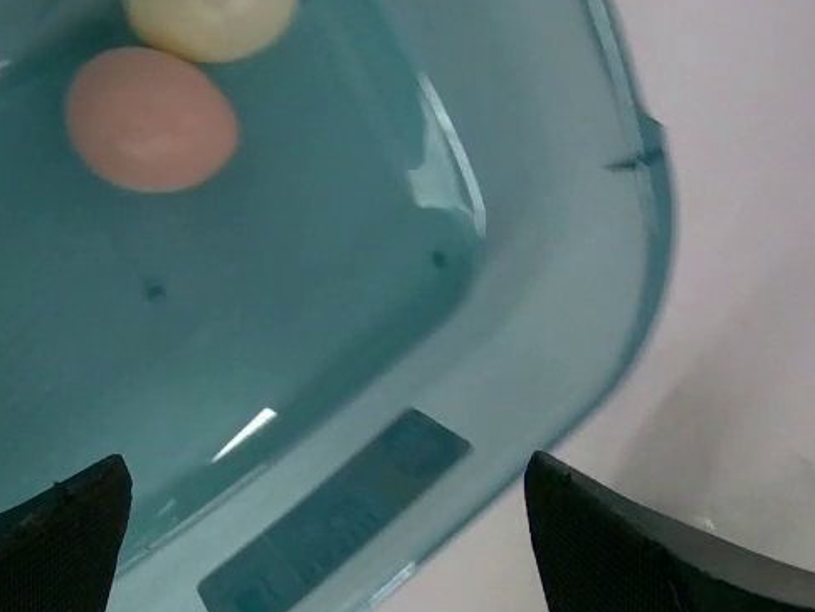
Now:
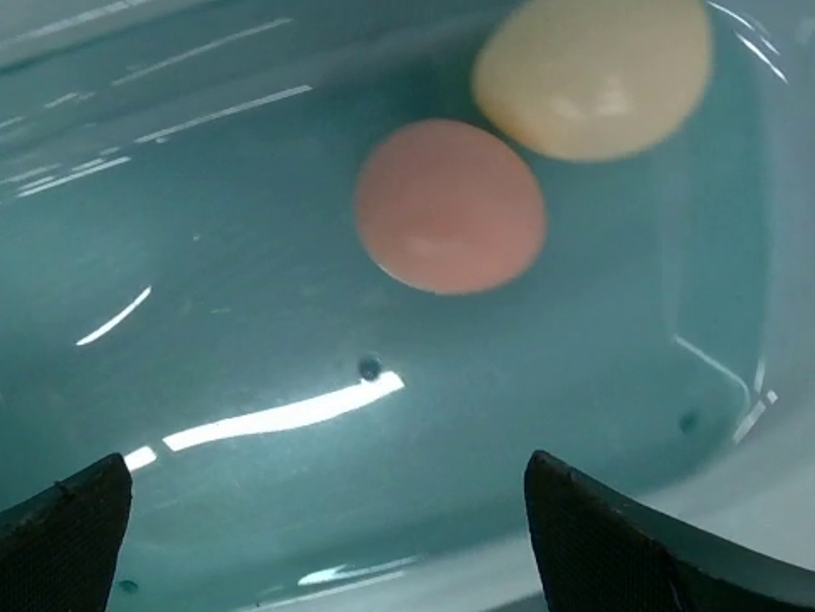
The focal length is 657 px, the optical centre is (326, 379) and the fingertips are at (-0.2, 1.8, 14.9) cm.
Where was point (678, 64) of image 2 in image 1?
out of view
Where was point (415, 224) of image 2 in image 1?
[120, 132]
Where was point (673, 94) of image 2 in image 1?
out of view
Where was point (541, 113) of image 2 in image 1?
[187, 23]
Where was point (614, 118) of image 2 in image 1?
[246, 12]
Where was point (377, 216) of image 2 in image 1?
[88, 137]
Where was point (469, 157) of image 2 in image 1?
[142, 69]
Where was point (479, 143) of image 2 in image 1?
[147, 57]
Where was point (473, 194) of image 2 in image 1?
[154, 94]
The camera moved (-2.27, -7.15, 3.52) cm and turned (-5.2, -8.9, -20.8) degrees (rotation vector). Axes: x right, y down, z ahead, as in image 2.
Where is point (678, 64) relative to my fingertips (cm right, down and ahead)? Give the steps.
Match in image 1: out of view, so can't triangulate
Estimated depth ≈ 16.2 cm
Right of the camera = (x - centre x) × depth / focal length = (678 - 326) × 16.2 / 657 = 8.7 cm
Down from the camera = (y - centre y) × depth / focal length = (64 - 379) × 16.2 / 657 = -7.8 cm
From the fingertips = (right, down, depth) - fingertips = (8.7, -7.8, 16.2) - (-0.2, 1.8, 14.9) = (8.9, -9.6, 1.3) cm
Between the fingers? no
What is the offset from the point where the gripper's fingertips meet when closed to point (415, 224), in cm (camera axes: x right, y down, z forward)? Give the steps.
Match in image 1: (120, 132)
Lens distortion: small
Without the rotation = (120, 132) rotated by (5.2, 8.9, 20.8) degrees = (331, 29)
Disparity in y = 29 - 224 = -195 px
Pixels from centre = 29 - 379 = -350 px
Depth = (focal length × move down - pixels from centre × move ahead) / disparity = (657 × (-7.15) - (-350) × 3.52) / (-195) = (-4697.55 - (-1232)) / (-195) = -3465.55 / (-195) = 17.8 cm
Right of the camera = (x - centre x) × depth / focal length = (415 - 326) × 17.8 / 657 = 2.4 cm
Down from the camera = (y - centre y) × depth / focal length = (224 - 379) × 17.8 / 657 = -4.2 cm
From the fingertips = (right, down, depth) - fingertips = (2.4, -4.2, 17.8) - (-0.2, 1.8, 14.9) = (2.6, -6.0, 2.9) cm
Between the fingers? no
